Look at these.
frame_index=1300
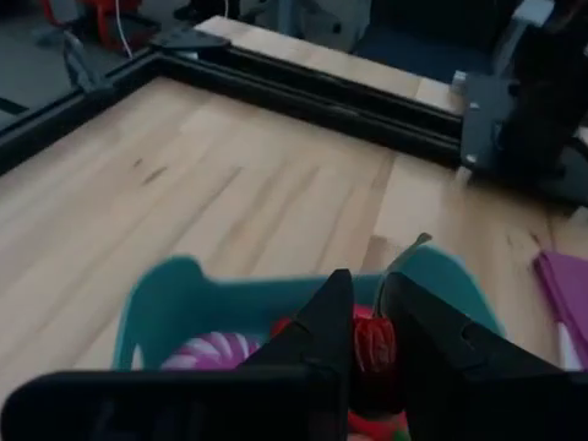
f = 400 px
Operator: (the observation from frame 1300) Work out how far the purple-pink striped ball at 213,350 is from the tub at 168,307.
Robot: about 0.029 metres
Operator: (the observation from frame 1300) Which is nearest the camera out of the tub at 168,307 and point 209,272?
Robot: the tub at 168,307
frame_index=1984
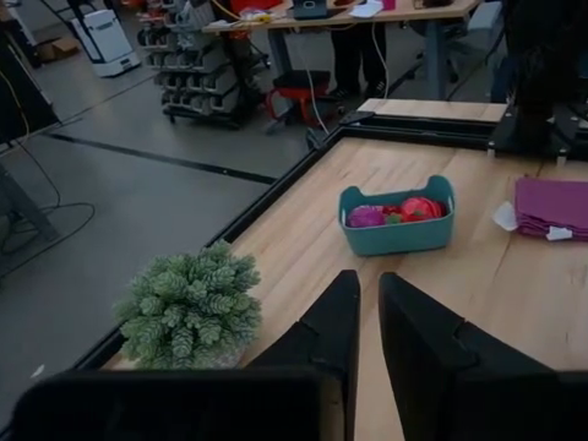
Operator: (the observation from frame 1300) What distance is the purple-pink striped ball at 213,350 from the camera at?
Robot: about 0.159 metres
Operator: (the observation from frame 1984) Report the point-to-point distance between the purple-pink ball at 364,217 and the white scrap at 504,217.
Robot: about 0.186 metres
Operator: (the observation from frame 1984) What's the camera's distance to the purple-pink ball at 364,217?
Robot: about 0.538 metres
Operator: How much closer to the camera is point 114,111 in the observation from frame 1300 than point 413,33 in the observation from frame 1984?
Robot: 3.211 metres
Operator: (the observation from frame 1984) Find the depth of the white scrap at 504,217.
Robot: about 0.504 metres
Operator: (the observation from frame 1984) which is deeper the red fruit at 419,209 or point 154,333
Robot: the red fruit at 419,209
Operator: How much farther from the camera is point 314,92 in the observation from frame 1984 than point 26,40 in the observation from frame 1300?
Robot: 0.622 metres
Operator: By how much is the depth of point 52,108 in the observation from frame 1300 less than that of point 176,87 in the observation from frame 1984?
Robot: 3.052 metres
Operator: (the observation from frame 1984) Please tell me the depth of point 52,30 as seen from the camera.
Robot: about 5.104 metres
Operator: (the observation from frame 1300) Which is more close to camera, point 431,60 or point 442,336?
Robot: point 442,336
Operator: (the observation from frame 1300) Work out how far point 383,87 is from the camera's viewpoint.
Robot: about 0.449 metres
